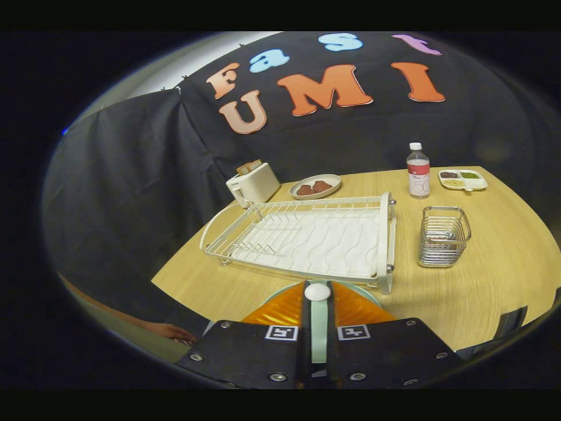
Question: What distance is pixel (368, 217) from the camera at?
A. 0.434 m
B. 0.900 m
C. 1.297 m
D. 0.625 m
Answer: A.

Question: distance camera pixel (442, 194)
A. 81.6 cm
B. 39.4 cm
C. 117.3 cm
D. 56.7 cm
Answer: B.

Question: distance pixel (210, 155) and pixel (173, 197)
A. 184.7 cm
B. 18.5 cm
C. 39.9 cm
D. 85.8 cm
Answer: C.

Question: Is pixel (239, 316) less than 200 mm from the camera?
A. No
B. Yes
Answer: A.

